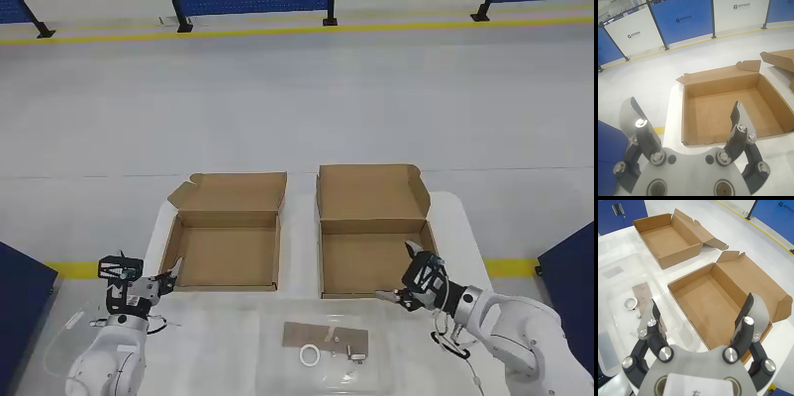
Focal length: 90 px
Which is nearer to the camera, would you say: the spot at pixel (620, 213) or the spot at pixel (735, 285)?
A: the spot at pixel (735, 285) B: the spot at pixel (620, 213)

A

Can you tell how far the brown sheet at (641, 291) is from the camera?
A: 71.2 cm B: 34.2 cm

B

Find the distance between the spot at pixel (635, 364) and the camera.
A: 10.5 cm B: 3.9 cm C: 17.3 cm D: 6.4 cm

D

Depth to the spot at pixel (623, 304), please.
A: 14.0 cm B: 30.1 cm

B

